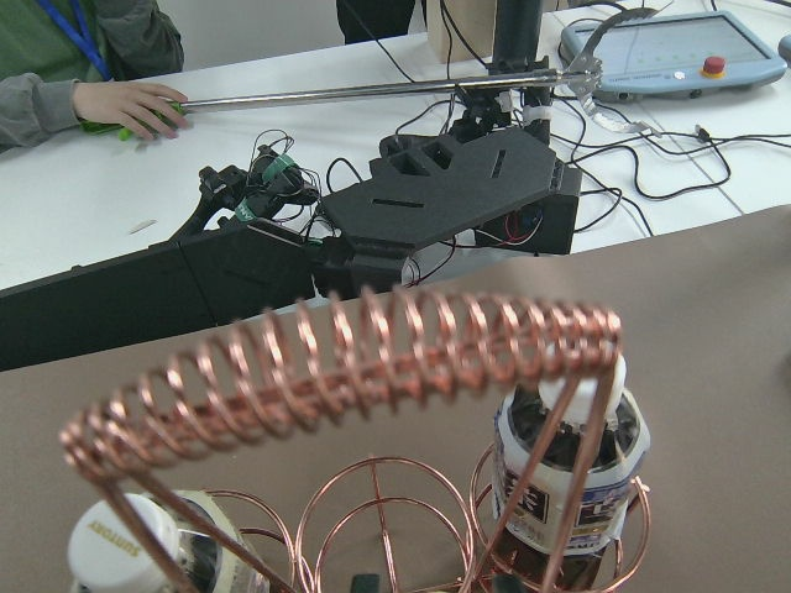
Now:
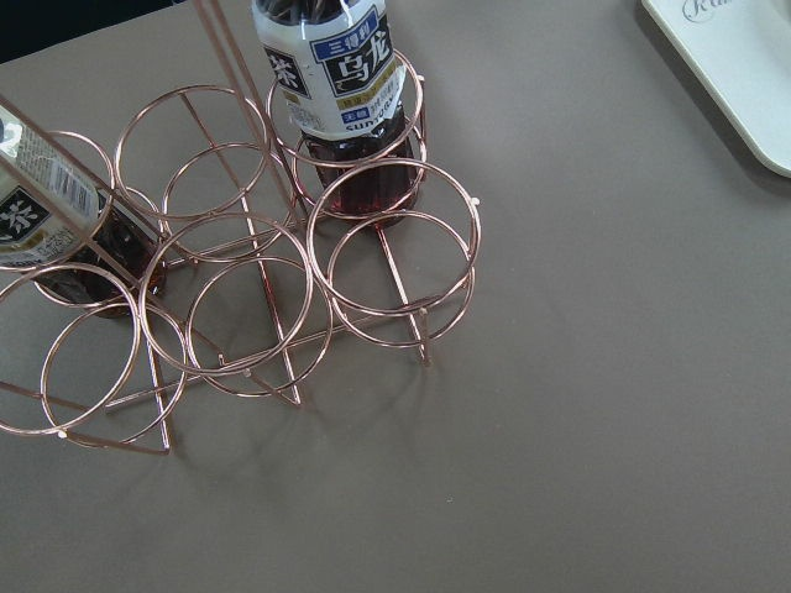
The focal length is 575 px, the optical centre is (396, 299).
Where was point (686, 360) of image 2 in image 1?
out of view
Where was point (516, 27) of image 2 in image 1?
[676, 377]
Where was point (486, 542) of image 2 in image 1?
out of view
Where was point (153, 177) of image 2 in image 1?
[287, 495]
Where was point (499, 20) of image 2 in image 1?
[658, 366]
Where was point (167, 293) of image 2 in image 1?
out of view
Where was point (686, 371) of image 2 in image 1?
out of view
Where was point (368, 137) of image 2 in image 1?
[589, 556]
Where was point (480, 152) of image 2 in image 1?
[653, 521]
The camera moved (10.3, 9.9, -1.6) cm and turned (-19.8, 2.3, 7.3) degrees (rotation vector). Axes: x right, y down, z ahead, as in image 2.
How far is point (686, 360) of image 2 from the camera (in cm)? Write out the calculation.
In image 1: out of view, so can't triangulate
Depth: about 37.1 cm
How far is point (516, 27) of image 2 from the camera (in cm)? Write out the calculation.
In image 1: (676, 377)
Lens distortion: small
Without the rotation = (676, 377) rotated by (19.8, -2.3, -7.3) degrees = (649, 141)
Parallax in x = 649 - 516 = 133 px
Pixels from centre = 649 - 396 = 253 px
Depth = (focal length * move right - pixels from centre * move ahead) / parallax = (575 * 10.3 - 253 * (-1.6)) / 133 = (5922.5 - (-404.8)) / 133 = 6327.3 / 133 = 47.6 cm
